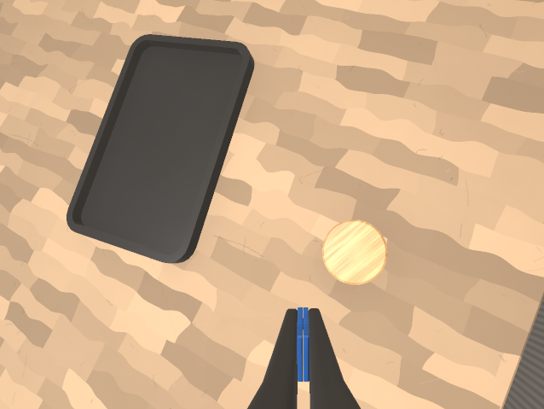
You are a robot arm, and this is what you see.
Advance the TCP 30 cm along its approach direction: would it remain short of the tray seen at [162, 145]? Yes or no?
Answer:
No.
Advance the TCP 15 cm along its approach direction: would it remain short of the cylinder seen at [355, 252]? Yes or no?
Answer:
No.
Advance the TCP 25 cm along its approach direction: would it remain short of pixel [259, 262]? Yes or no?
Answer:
No.
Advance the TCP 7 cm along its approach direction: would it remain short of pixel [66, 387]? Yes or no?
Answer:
Yes.
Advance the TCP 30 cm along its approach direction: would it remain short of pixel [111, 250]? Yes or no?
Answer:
No.
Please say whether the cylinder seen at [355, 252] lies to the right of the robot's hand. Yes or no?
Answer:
Yes.
